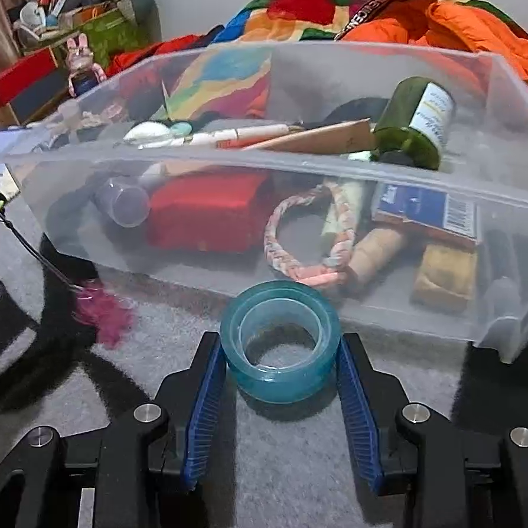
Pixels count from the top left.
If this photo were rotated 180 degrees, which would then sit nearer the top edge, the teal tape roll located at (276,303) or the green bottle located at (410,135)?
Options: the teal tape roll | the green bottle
the teal tape roll
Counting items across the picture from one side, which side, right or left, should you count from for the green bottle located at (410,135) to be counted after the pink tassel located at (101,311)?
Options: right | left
left
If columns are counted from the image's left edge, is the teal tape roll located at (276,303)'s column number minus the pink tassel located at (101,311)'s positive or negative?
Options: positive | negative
positive
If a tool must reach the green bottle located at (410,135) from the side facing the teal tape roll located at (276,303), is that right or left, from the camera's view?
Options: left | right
left
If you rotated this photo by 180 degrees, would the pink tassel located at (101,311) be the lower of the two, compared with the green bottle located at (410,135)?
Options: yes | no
no
